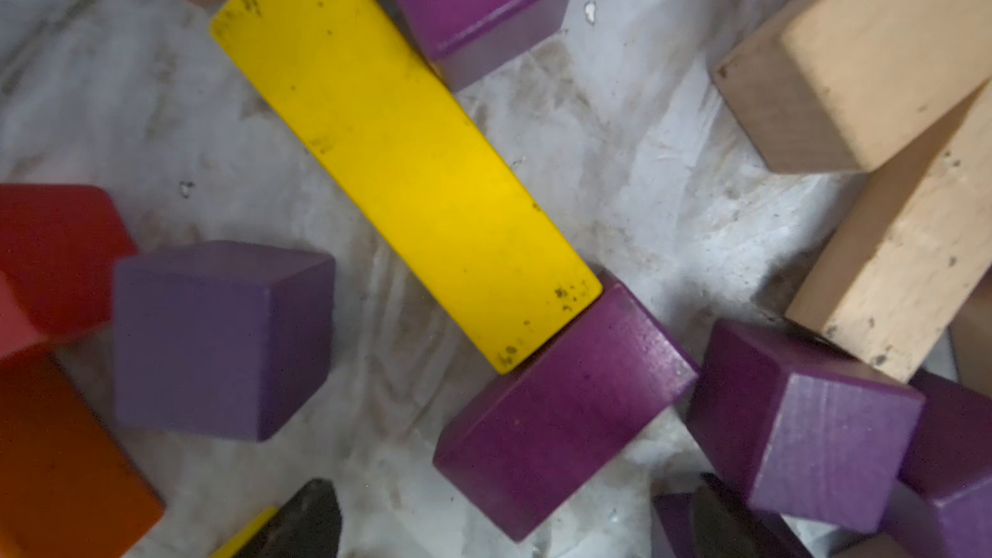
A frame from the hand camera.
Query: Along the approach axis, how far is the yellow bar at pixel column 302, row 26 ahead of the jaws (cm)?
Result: 2.7
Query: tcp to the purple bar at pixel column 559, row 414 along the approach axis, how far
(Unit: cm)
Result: 0.7
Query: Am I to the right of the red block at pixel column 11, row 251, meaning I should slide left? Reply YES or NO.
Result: YES.
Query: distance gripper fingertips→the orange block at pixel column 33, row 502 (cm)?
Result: 10.3
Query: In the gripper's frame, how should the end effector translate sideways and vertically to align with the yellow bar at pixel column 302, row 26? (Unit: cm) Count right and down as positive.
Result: (-4.0, -8.7)
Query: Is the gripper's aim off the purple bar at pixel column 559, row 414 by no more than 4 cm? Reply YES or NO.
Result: YES.
